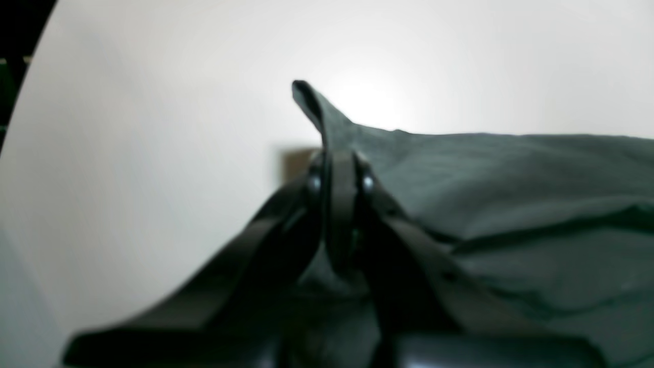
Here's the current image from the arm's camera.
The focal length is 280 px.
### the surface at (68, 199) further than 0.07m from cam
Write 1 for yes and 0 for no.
1

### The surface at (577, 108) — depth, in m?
Around 0.200m.

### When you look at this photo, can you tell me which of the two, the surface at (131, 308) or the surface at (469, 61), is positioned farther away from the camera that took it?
The surface at (469, 61) is the more distant one.

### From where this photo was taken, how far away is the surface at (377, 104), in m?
I'd say 0.192m.

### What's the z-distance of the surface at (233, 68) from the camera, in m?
Somewhere near 0.191m.

